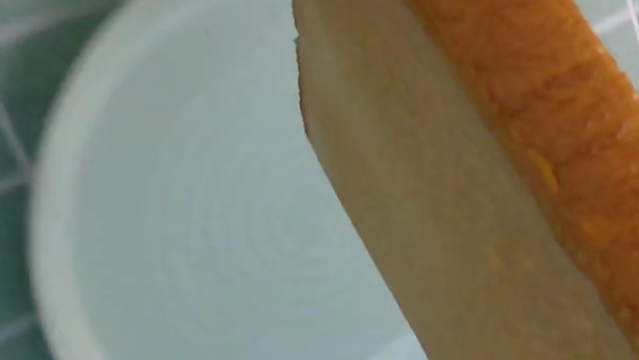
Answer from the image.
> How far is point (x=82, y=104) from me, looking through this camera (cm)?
~28.0 centimetres
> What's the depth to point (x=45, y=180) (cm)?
~27.4 centimetres
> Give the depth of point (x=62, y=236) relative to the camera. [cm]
~27.6 centimetres
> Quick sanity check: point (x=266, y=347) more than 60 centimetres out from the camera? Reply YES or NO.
NO
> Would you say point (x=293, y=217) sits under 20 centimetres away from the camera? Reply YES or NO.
NO
